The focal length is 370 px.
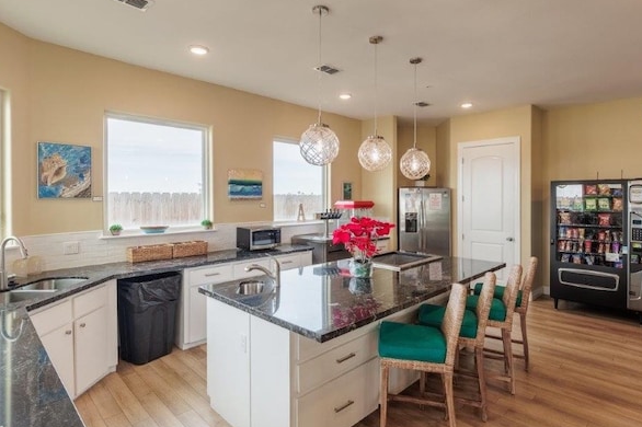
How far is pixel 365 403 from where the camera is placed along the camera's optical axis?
93.1 inches

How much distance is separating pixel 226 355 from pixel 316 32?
247cm

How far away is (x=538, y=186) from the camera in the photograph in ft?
17.3

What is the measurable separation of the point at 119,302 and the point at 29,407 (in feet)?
7.40

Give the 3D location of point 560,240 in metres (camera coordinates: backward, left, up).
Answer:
(-4.79, -3.15, -0.35)

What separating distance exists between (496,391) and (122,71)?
434 centimetres

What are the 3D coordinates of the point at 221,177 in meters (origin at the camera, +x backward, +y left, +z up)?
(-4.41, 1.17, 0.42)

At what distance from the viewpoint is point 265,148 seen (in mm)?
4859

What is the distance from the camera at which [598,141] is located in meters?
4.89

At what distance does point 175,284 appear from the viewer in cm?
347

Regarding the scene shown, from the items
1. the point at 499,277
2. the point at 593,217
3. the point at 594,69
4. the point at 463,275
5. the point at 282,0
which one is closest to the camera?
the point at 282,0

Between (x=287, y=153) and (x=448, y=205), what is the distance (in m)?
2.65

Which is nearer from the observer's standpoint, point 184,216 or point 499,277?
point 184,216

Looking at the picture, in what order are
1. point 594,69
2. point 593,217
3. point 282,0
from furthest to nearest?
point 593,217 → point 594,69 → point 282,0

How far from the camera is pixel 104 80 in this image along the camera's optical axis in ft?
11.6

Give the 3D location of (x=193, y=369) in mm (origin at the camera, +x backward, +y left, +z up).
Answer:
(-3217, 1086, -1332)

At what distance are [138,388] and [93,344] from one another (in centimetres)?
49

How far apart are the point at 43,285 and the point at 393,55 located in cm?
351

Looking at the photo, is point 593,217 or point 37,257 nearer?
point 37,257

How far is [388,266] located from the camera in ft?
10.1

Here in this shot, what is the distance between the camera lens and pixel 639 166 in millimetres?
4597

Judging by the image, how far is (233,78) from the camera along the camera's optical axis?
13.4 ft

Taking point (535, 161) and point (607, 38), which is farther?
point (535, 161)
